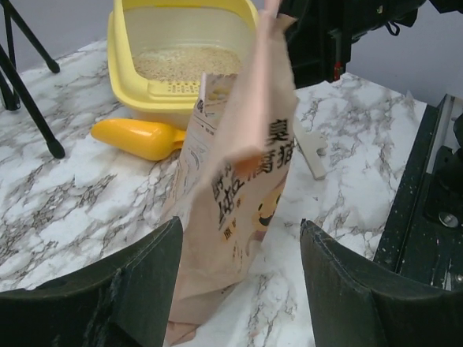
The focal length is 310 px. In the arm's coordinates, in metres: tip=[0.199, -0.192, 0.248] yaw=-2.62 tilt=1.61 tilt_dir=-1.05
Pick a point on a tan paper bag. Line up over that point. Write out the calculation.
Tan paper bag: at (225, 189)
Spot straight below the gripper: (240, 228)
Offset right in the image ≈ -0.009 m
Offset up in the image ≈ 0.063 m
Image right, in the arm's axes = (cos(yaw), sin(yaw)) = (cos(-2.62), sin(-2.62)) = (-0.867, -0.498)
Image up, in the arm's axes = (-sin(yaw), cos(yaw)) = (0.498, -0.867)
Move = offset right × image right + offset up × image up = -0.009 × (-0.867, -0.498) + 0.063 × (0.498, -0.867) = (0.039, -0.050) m
New position = tip + move = (0.199, -0.192) + (0.039, -0.050) = (0.238, -0.242) m
Length of the move = √(0.039² + (-0.050)²) = 0.063 m
Lined up before the move (within 0.02 m)? 0.063 ≥ 0.02, so no
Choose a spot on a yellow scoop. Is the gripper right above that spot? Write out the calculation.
Yellow scoop: at (152, 141)
Spot straight below the gripper: (240, 228)
Offset right in the image ≈ -0.120 m
Offset up in the image ≈ 0.261 m
Image right, in the arm's axes = (cos(yaw), sin(yaw)) = (cos(-2.62), sin(-2.62)) = (-0.867, -0.498)
Image up, in the arm's axes = (-sin(yaw), cos(yaw)) = (0.498, -0.867)
Move = offset right × image right + offset up × image up = -0.120 × (-0.867, -0.498) + 0.261 × (0.498, -0.867) = (0.234, -0.167) m
New position = tip + move = (0.199, -0.192) + (0.234, -0.167) = (0.433, -0.359) m
Length of the move = √(0.234² + (-0.167)²) = 0.287 m
Lined up (within 0.02 m)? 0.287 ≥ 0.02, so no
